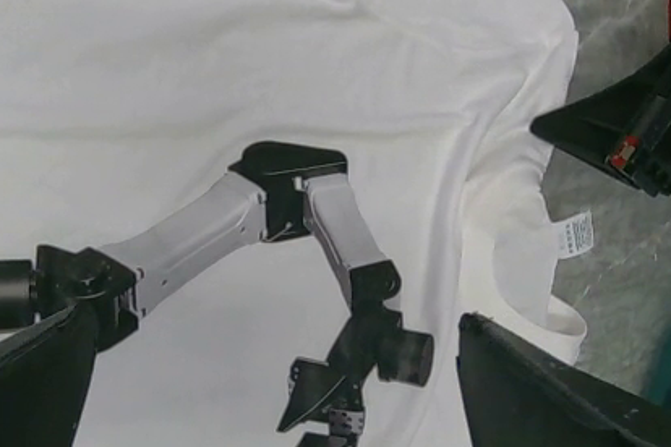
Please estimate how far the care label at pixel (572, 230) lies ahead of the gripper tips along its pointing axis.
Approx. 9.8 inches.

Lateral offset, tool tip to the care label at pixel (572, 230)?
Right: 8.6 inches.

